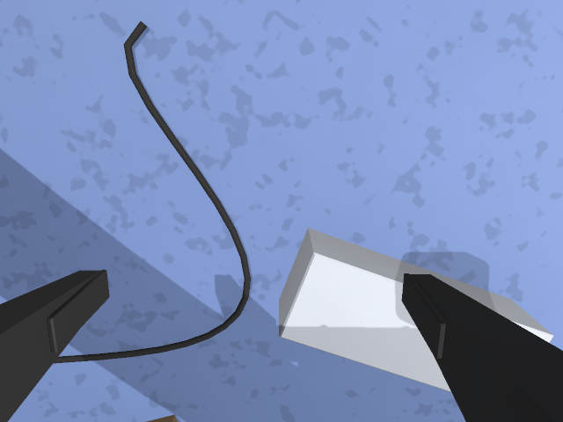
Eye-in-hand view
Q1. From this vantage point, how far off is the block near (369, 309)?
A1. approx. 176 millimeters

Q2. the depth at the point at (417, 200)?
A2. approx. 200 millimeters

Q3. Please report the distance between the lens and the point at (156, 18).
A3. approx. 178 millimeters

